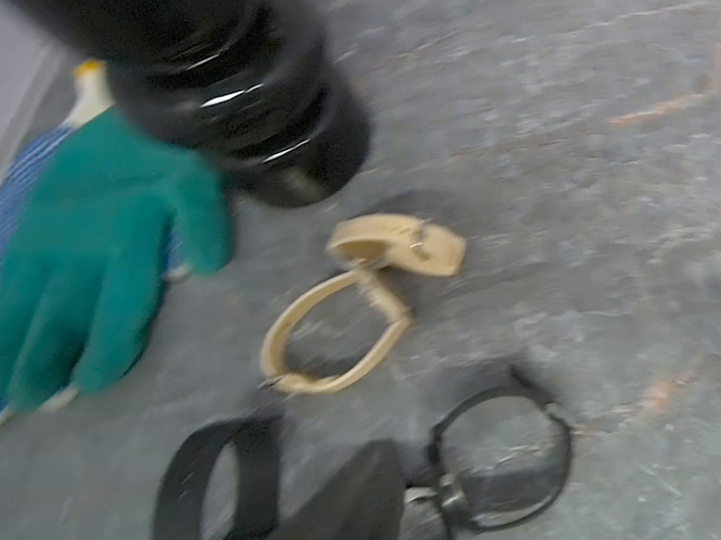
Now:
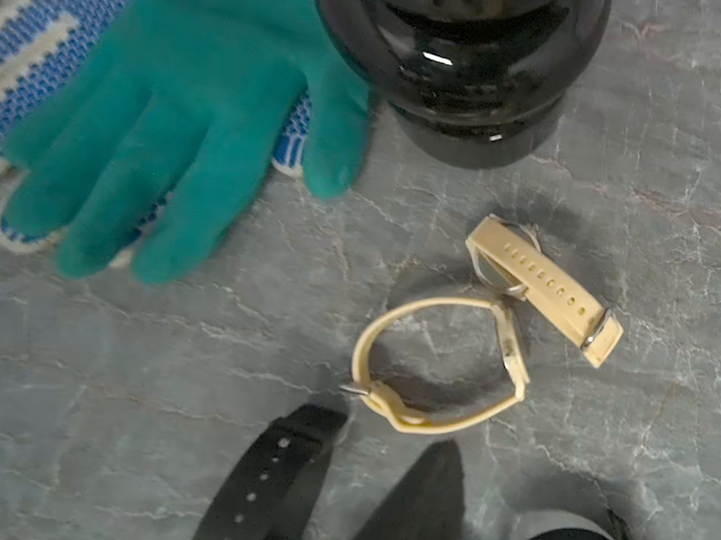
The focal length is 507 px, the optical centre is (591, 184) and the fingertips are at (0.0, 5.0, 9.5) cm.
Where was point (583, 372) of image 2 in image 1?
[456, 293]
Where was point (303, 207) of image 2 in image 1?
[200, 293]
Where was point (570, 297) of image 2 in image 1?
[392, 227]
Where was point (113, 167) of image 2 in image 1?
[36, 321]
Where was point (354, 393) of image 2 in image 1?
[274, 386]
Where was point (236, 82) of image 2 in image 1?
[115, 229]
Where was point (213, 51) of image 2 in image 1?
[92, 219]
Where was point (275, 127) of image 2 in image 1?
[155, 247]
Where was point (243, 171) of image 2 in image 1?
[140, 281]
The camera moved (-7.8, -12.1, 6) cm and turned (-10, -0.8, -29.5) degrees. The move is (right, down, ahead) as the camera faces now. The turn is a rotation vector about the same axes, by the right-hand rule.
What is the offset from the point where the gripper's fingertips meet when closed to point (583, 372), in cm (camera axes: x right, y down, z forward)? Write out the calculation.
In image 1: (456, 293)
Lens distortion: small
With the camera's turn undone = (456, 293) rotated by (10, 0.8, 29.5) degrees = (451, 129)
Shift in y = 129 - 372 = -243 px
Pixels from centre = 129 - 184 = -55 px
Depth = (focal length · move down - pixels from centre · move ahead) / shift = (507 · (-12.1) - (-55) · 6) / (-243) = (-6134.7 - (-330)) / (-243) = -5804.7 / (-243) = 23.9 cm
Right of the camera ≈ -0.4 cm
Down from the camera ≈ 8.3 cm
Offset = (right, down, depth) - fingertips = (-0.4, 8.3, 23.9) - (0.0, 5.0, 9.5) = (-0.4, 3.3, 14.4) cm
If I closed now, would that point be between the fingertips? no
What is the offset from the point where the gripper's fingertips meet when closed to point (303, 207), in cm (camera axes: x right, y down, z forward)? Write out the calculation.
In image 1: (200, 293)
Lens distortion: small
With the camera's turn undone = (200, 293) rotated by (10, 0.8, 29.5) degrees = (226, 2)
Shift in y = 2 - 207 = -205 px
Pixels from centre = 2 - 184 = -182 px
Depth = (focal length · move down - pixels from centre · move ahead) / shift = (507 · (-12.1) - (-182) · 6) / (-205) = (-6134.7 - (-1092)) / (-205) = -5042.7 / (-205) = 24.6 cm
Right of the camera = (x - centre x) · depth / focal length = (303 - 591) · 24.6 / 507 = -14.0 cm
Down from the camera = (y - centre y) · depth / focal length = (207 - 184) · 24.6 / 507 = 1.1 cm
Offset = (right, down, depth) - fingertips = (-14.0, 1.1, 24.6) - (0.0, 5.0, 9.5) = (-14.0, -3.9, 15.1) cm
If I closed now, would that point be between the fingertips? no
